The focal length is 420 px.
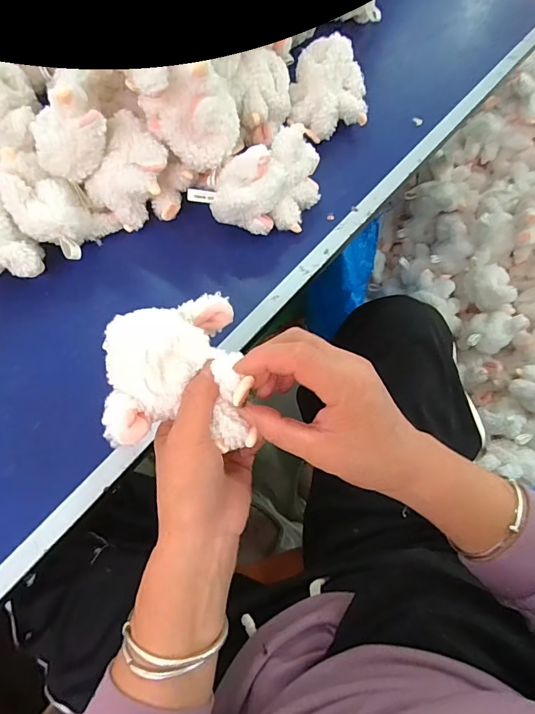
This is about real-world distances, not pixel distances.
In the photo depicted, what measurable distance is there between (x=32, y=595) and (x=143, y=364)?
348 mm

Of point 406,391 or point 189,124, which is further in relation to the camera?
point 406,391

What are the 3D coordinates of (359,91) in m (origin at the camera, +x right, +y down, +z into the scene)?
(0.109, -0.317, 0.499)

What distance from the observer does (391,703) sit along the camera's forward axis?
0.268 m

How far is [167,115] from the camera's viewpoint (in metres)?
0.395

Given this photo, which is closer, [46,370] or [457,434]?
[46,370]

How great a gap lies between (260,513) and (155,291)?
433 mm

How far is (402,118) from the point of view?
53.9 cm

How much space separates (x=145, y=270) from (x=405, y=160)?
336 mm

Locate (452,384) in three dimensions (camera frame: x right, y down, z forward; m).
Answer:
(0.218, 0.033, 0.493)

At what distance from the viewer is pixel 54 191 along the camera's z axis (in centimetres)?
39.9

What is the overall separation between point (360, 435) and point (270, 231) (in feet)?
0.885

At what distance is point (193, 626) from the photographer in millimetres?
269

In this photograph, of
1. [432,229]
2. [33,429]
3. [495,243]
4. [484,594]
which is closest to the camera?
[484,594]

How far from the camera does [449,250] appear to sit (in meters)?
0.804

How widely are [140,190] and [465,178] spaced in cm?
72.4

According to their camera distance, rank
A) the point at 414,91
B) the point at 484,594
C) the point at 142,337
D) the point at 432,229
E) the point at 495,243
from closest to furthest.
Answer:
1. the point at 142,337
2. the point at 484,594
3. the point at 414,91
4. the point at 495,243
5. the point at 432,229

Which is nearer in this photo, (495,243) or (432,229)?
(495,243)

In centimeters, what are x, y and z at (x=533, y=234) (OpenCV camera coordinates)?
(46.2, -21.2, 72.5)

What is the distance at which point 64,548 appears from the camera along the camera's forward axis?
0.446 meters

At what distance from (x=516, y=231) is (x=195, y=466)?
73.9 cm

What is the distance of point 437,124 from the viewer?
0.527m

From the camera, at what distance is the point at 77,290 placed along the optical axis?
0.432m
